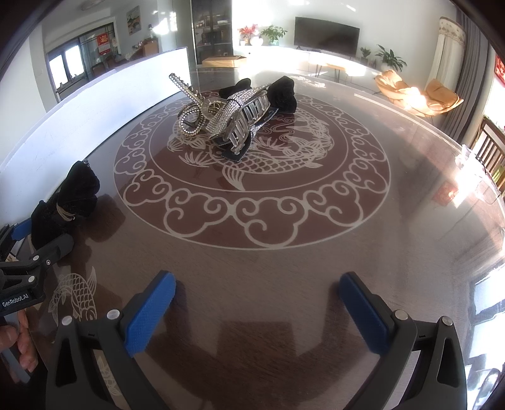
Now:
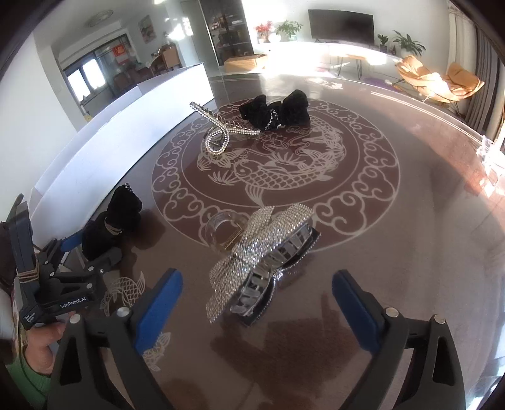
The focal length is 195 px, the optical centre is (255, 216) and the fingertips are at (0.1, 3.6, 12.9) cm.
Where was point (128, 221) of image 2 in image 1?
[82, 202]
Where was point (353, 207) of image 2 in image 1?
[348, 197]
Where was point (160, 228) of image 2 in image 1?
[118, 216]
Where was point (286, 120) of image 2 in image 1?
[275, 103]
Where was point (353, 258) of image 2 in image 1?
[353, 252]
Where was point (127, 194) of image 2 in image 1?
[84, 169]
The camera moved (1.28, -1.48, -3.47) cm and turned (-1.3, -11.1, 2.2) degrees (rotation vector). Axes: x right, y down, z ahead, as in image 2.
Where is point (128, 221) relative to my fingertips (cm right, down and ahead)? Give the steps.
Match in image 1: (82, 202)
Lens distortion: too large to triangulate
Depth by eye ≈ 18.7 cm
Right of the camera ≈ -14.4 cm
Down from the camera ≈ 0.5 cm
Offset = (right, down, depth) − fingertips = (-14.4, 0.5, 18.7) − (0.1, 3.6, 12.9) = (-14.5, -3.1, 5.8) cm
Is that point where the fingertips would close? no
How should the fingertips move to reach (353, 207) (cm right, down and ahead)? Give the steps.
Match in image 1: (348, 197)
Lens distortion: small
Corrected for the turn = (348, 197) rotated by (1.3, 11.1, -2.2) degrees = (399, 185)
Disparity in x = 399 − 353 = 46 px
Pixels from centre = 399 − 255 = 144 px
Depth = (focal length × move right − pixels from centre × move ahead) / disparity = (195 × 1.28 − 144 × (-3.47)) / 46 = (249.6 − (-499.68)) / 46 = 749.28 / 46 = 16.3 cm
Right of the camera ≈ 9.1 cm
Down from the camera ≈ -0.8 cm
Offset = (right, down, depth) − fingertips = (9.1, -0.8, 16.3) − (0.1, 3.6, 12.9) = (9.0, -4.4, 3.4) cm
Is that point where the fingertips would close? no
